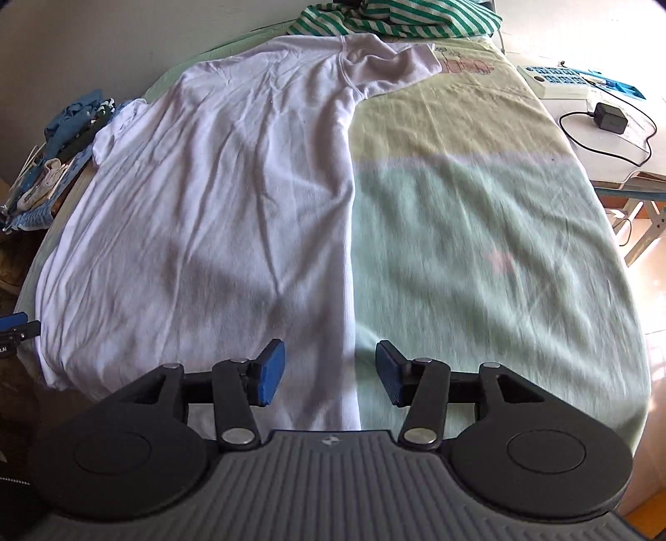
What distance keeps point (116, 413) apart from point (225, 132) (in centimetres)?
34.0

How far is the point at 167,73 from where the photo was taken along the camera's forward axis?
65.7 cm

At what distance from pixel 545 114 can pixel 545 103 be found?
1.006 feet

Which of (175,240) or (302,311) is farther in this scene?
(175,240)

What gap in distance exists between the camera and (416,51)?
31.8 centimetres

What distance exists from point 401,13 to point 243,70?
0.859 ft

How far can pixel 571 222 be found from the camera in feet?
0.573

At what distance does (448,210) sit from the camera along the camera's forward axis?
20.3 cm

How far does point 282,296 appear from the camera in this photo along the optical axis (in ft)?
0.647

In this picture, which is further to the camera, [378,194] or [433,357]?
[378,194]

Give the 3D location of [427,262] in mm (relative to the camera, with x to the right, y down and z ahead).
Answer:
(59, -5, 187)

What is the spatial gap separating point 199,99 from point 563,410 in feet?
1.655

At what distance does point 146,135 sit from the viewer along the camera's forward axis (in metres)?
0.385

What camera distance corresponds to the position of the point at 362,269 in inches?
7.71

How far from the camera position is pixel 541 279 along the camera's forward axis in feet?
0.533

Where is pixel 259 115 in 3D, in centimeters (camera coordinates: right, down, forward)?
(-8.7, -18.4, 32.6)

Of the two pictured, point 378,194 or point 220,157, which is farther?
point 220,157

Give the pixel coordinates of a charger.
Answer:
[610, 118]
